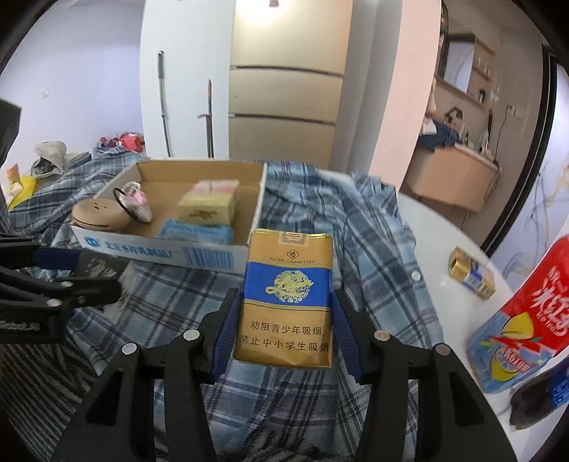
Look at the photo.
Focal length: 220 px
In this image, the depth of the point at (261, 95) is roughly 85.0 cm.
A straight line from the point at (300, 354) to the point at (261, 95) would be 104.0 cm long.
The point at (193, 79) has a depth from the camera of 116.3 cm.
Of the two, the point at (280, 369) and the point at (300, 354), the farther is the point at (280, 369).
